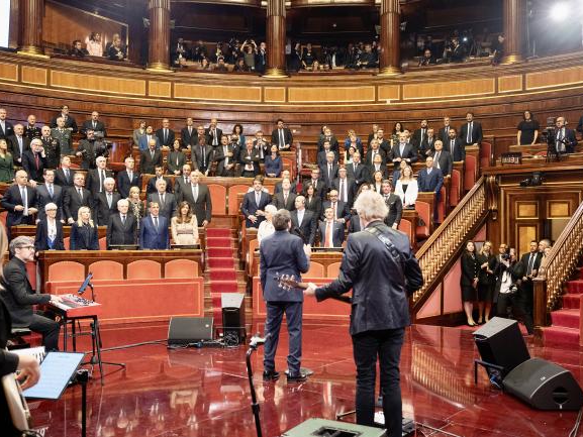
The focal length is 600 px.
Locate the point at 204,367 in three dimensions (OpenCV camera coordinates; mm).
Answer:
(-690, 1187, 4760)

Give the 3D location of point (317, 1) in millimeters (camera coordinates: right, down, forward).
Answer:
(604, -4989, 13756)

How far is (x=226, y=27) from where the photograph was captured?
1473 centimetres

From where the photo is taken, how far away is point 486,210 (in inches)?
357

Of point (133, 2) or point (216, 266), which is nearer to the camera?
point (216, 266)

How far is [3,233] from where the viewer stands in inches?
70.7

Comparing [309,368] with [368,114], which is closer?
[309,368]

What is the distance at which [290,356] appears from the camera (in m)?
4.33

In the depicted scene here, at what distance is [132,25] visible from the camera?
47.0ft

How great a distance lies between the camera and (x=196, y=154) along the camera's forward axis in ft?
32.8

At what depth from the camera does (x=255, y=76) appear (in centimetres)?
1312

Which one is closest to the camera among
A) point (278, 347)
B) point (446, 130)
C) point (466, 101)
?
point (278, 347)

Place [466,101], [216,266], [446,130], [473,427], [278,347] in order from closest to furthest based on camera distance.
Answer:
[473,427] < [278,347] < [216,266] < [446,130] < [466,101]

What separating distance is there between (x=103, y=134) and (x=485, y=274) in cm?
646

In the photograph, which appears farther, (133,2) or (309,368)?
(133,2)

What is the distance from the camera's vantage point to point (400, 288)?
9.54ft

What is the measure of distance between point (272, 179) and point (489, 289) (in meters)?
3.75

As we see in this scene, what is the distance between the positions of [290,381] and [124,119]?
9.08m

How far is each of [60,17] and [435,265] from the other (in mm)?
10207

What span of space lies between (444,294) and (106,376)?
486 cm

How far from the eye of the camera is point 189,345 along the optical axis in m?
5.59

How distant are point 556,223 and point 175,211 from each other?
5.49 metres

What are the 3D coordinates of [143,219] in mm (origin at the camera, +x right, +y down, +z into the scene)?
(-1786, 12, 7258)
